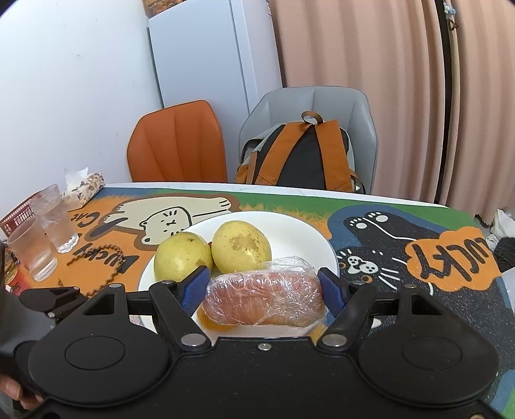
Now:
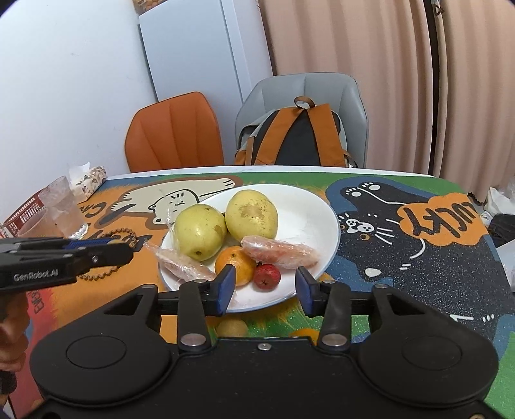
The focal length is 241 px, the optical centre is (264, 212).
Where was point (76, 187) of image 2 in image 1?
[71, 193]
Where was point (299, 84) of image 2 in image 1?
[308, 98]
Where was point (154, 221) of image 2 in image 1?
[143, 241]
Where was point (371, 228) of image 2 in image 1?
[375, 268]
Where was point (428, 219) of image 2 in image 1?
[438, 258]
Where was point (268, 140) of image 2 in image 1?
[272, 156]
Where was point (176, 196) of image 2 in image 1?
[169, 213]
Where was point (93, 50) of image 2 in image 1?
[99, 51]
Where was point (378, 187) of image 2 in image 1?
[386, 218]
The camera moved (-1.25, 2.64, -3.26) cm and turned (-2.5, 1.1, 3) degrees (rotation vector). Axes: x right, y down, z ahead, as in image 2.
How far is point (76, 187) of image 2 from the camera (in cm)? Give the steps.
In image 1: (71, 193)
Lens distortion: too large to triangulate
Depth by eye ≈ 53.0 cm
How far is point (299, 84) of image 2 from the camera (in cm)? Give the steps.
In image 1: (308, 98)
Lens distortion: too large to triangulate
Depth by eye ≈ 76.7 cm
